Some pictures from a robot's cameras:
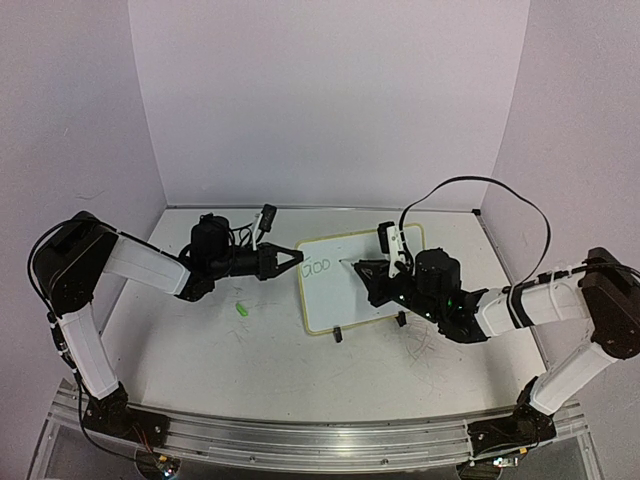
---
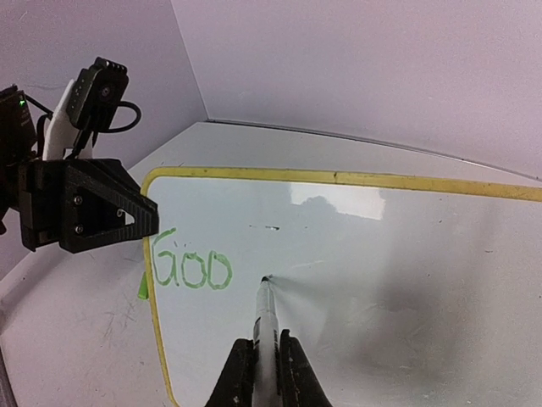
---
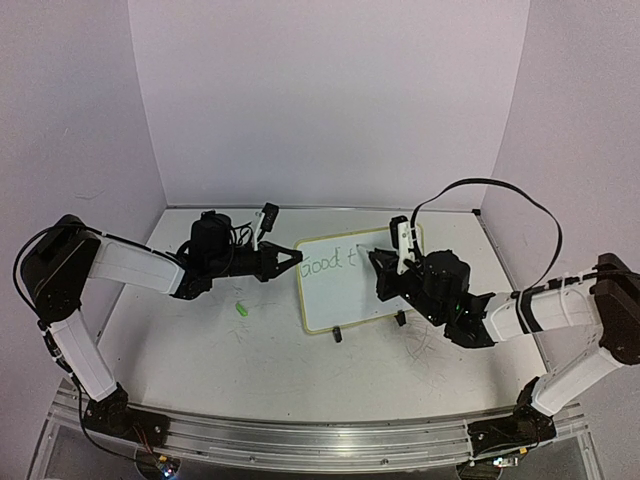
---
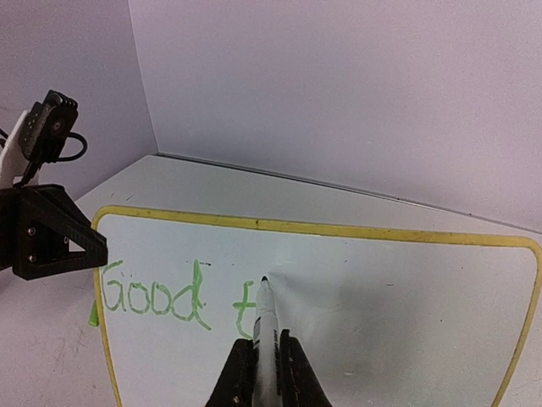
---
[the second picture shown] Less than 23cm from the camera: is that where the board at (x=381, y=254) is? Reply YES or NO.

YES

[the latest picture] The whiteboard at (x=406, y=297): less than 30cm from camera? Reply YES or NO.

YES

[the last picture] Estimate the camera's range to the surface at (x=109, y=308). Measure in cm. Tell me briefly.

Around 18.6cm.

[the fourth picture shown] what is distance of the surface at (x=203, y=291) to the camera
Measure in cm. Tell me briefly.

About 16.6cm from the camera.

